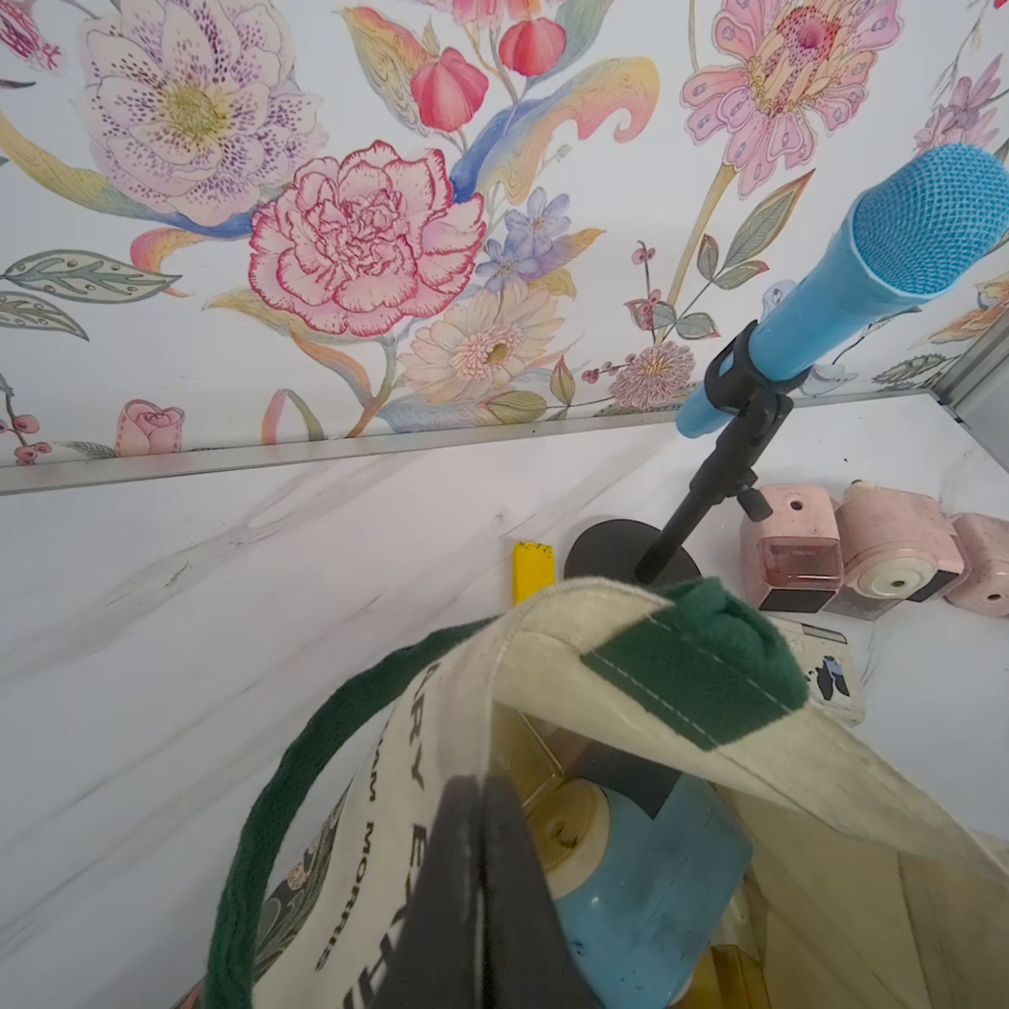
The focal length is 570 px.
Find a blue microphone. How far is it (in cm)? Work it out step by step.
Pixel: (931, 219)
Edges: (847, 216), (906, 307)
Size in pixels = √((906 − 847)² + (307 − 216)²) = 108 px
True size ≈ 4.1 cm
Depth = focal length × true size ÷ size in pixels = 570 × 4.1 ÷ 108 = 21.6 cm
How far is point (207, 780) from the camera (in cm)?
31.1
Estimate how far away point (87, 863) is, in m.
0.281
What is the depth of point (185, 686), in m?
0.338
